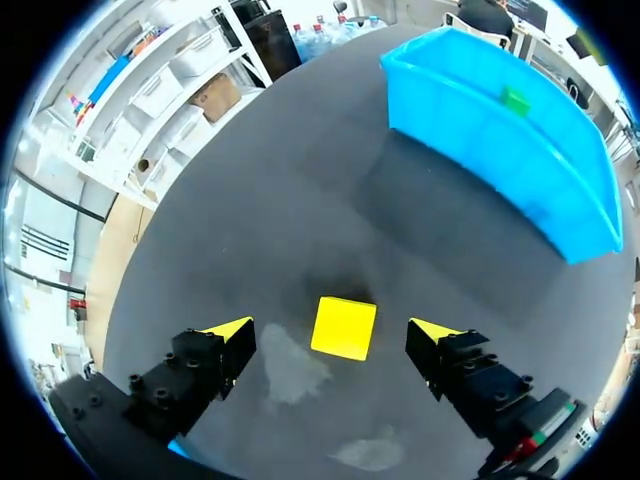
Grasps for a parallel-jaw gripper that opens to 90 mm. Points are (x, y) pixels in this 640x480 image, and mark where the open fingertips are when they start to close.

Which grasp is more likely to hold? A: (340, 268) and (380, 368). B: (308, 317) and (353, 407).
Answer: A

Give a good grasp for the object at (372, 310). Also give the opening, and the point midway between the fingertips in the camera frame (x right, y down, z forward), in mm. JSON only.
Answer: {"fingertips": [[308, 315], [389, 331]], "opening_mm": 53, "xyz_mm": [11, 50, 125]}

